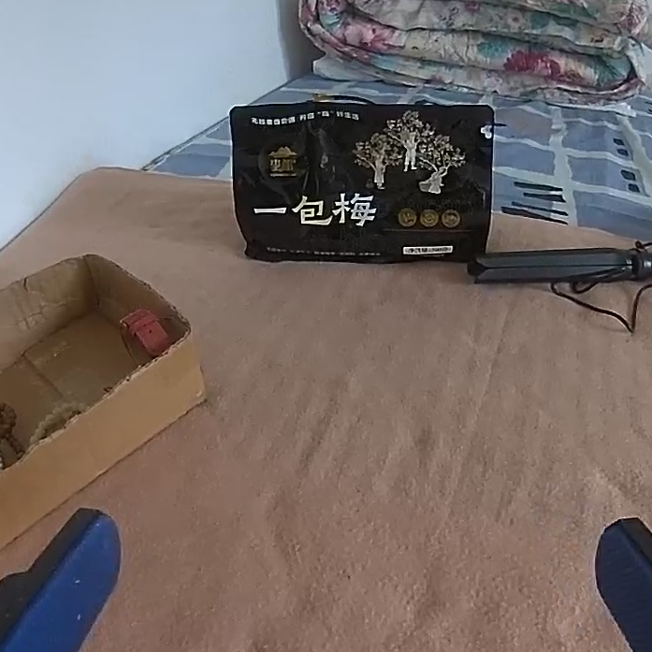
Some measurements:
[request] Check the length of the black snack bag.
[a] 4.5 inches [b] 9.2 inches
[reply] b
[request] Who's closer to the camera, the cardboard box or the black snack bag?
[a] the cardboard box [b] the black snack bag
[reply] a
